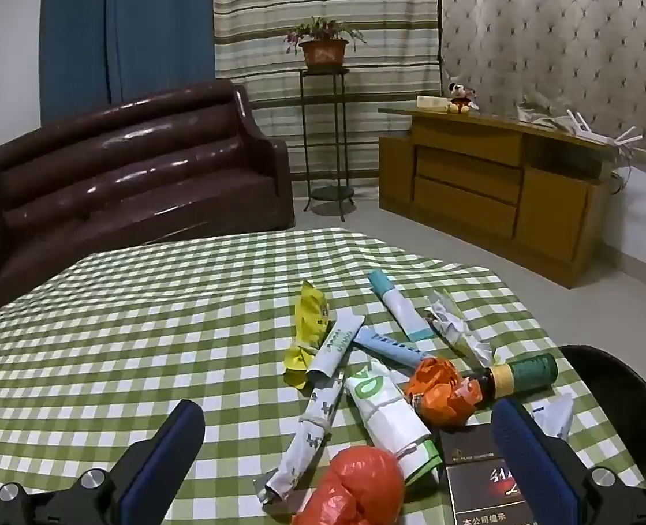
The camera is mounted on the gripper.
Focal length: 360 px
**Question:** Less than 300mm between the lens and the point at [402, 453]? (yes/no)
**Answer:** yes

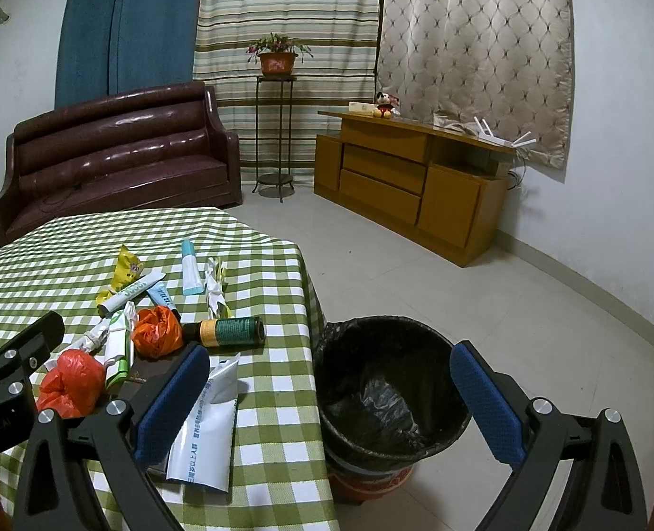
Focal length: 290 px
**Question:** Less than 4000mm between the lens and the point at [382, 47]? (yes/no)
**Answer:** yes

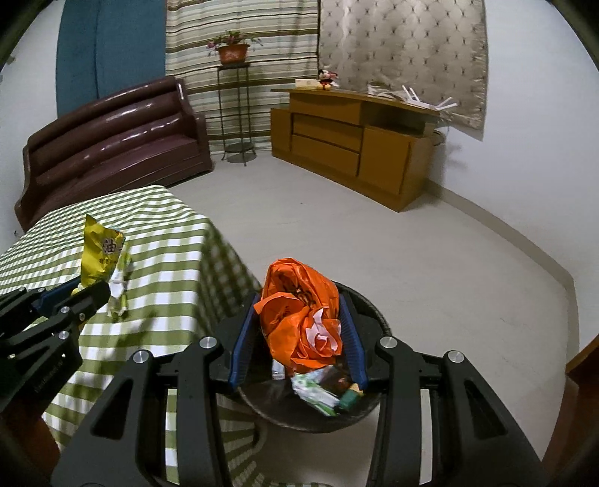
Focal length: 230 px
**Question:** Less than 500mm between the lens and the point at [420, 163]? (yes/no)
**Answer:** no

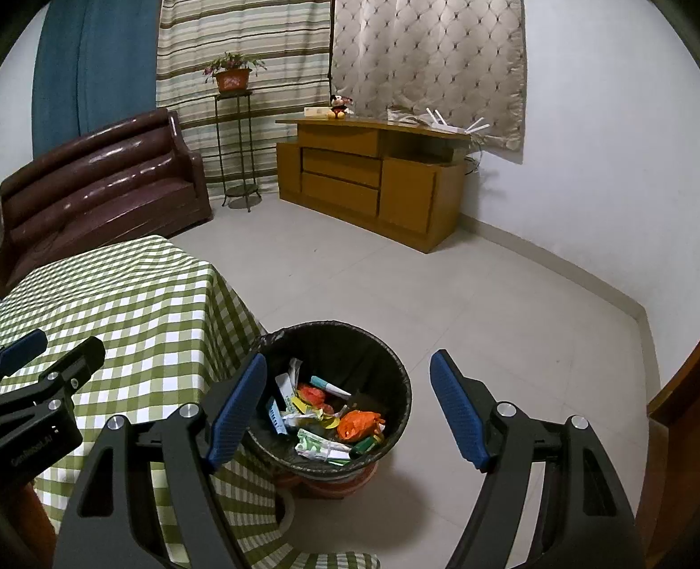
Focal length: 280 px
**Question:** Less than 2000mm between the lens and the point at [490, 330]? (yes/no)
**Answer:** yes

